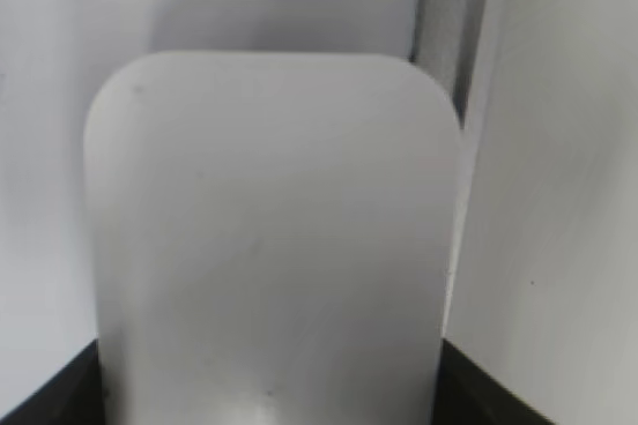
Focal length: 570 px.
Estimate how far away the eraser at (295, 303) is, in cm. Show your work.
True span ≈ 5.9 cm
Opposite edges: (98, 303), (443, 303)
Apparent span = 443 − 98 = 345 px
Depth = focal length × true span / apparent span = 570 × 5.9 / 345 = 9.7 cm
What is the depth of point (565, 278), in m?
0.17
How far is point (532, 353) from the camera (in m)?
0.17
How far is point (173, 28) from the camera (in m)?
0.14
